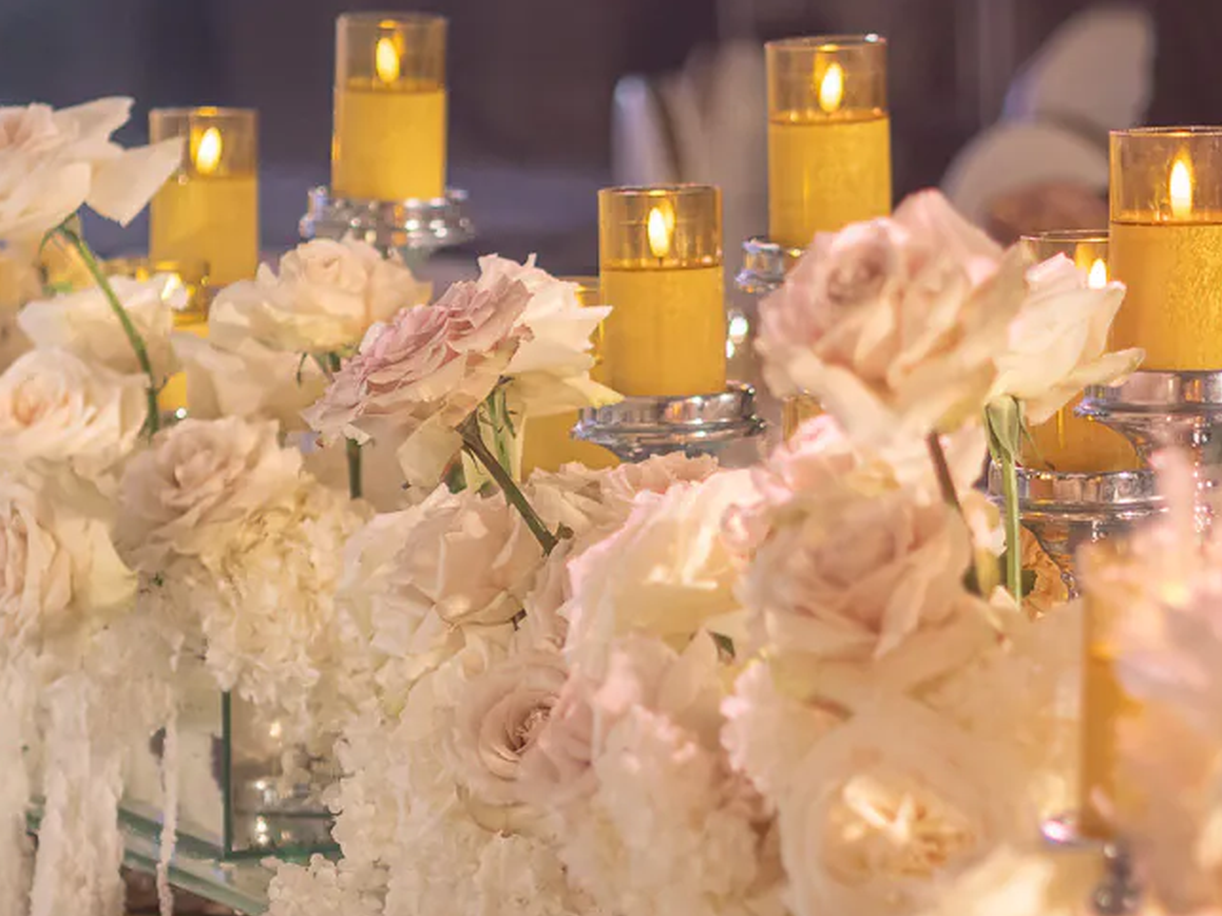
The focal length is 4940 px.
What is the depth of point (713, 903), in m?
1.808
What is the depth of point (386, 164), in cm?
264.5
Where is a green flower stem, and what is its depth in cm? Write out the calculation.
Position in the image: (118, 314)
Edges: (73, 217), (160, 428)
Span in pixels = √((160 − 73)² + (428 − 217)²) = 228 px
True span ≈ 11.2 cm
Distance from the camera = focal length × true span ÷ span in pixels = 4940 × 11.2 ÷ 228 = 242.7 cm
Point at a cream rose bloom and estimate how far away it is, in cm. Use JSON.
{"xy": [48, 173], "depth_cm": 241.6}
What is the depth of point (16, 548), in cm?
236.9
